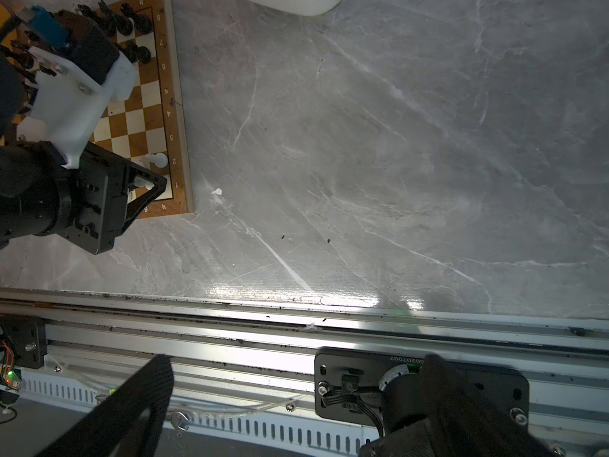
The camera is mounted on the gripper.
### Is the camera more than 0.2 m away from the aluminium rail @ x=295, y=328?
Yes.

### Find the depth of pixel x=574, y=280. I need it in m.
0.239 m.

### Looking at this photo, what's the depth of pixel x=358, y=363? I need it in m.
0.277 m.

